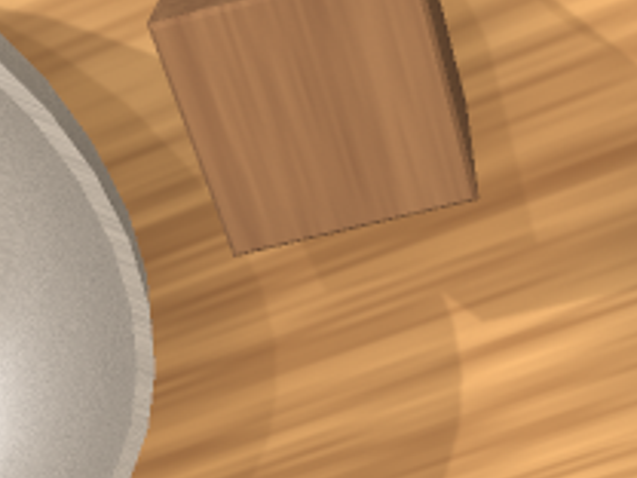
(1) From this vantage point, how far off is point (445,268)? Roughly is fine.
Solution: The camera depth at point (445,268) is 11 inches.
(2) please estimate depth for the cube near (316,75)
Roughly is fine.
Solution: The picture puts the cube near (316,75) at a depth of 8 inches.
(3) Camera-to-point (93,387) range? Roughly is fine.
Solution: Point (93,387) appears at a camera distance of 10 inches.
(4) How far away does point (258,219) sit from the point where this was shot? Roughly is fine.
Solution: The distance between the lens and point (258,219) is 8 inches.
